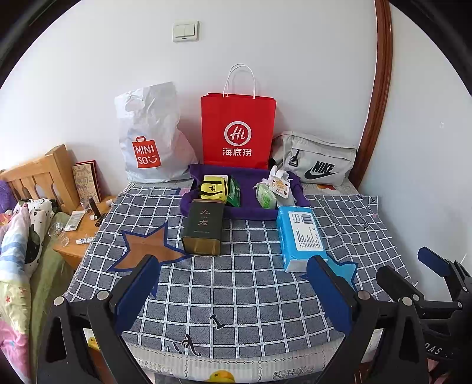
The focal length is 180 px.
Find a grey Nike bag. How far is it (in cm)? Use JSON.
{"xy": [316, 159], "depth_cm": 58.2}
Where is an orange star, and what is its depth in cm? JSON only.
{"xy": [147, 248], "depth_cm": 38.2}
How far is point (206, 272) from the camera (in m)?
0.35
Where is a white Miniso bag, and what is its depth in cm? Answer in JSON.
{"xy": [150, 138], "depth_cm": 44.5}
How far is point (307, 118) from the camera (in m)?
0.62
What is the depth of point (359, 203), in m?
0.57
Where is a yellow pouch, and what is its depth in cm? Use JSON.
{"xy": [213, 187], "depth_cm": 50.0}
